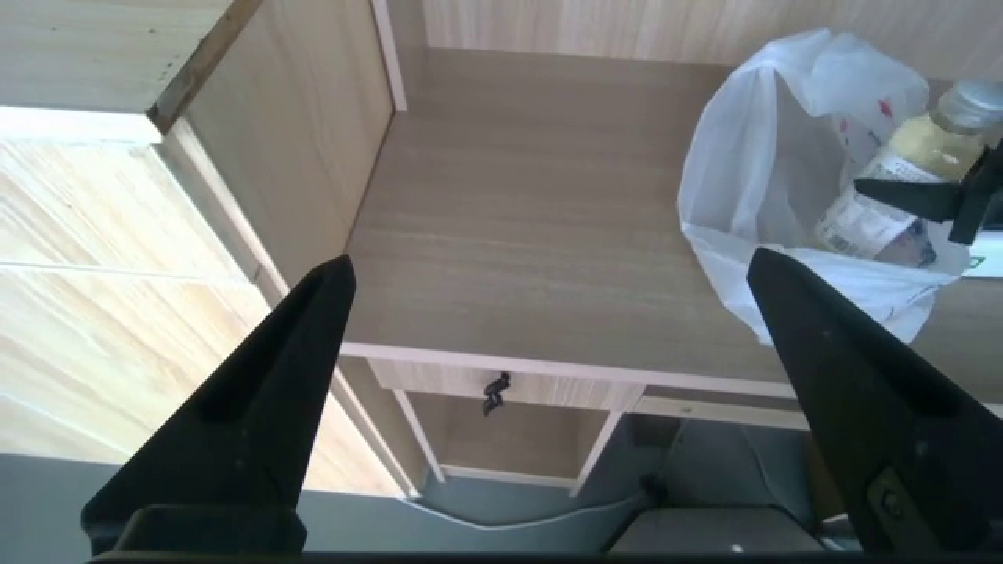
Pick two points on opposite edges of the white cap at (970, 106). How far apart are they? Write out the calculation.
Actual size ≈ 3.3 cm
Endpoints: (970, 82), (970, 127)
Size in the image = 127 - 82 = 45 px
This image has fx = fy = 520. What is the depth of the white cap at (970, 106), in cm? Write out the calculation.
Depth = focal length * actual size / size in the image = 520 * 3.3 / 45 = 38.1 cm
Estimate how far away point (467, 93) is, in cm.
66.2
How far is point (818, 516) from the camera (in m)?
1.028
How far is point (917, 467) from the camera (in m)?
0.076
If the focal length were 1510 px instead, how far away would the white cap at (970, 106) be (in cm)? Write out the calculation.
Depth = focal length * actual size / size in the image = 1510 * 3.3 / 45 = 110.7 cm
